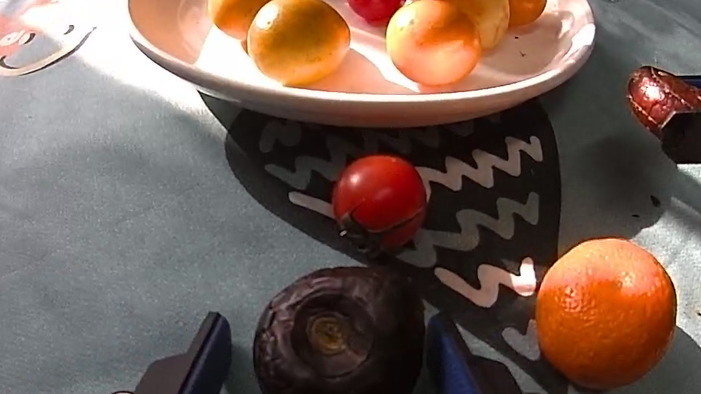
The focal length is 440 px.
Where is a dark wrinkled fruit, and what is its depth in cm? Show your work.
Position in the image: (340, 336)
Endpoints: (254, 349), (422, 349)
Span in pixels = 422 - 254 = 168 px
Physical span: about 4.2 cm
Depth = focal length * physical span / span in pixels = 440 * 4.2 / 168 = 11.0 cm
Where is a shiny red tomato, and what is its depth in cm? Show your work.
Position in the image: (380, 191)
Endpoints: (364, 157), (395, 249)
Span in pixels = sqrt((395 - 364)^2 + (249 - 157)^2) = 97 px
Physical span: about 3.0 cm
Depth = focal length * physical span / span in pixels = 440 * 3.0 / 97 = 13.6 cm
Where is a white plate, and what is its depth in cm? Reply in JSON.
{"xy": [539, 56], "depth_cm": 19.5}
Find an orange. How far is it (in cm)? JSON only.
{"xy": [606, 301], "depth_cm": 9.6}
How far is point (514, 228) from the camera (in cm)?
14.8
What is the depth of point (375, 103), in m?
0.136
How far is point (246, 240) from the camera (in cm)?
14.5
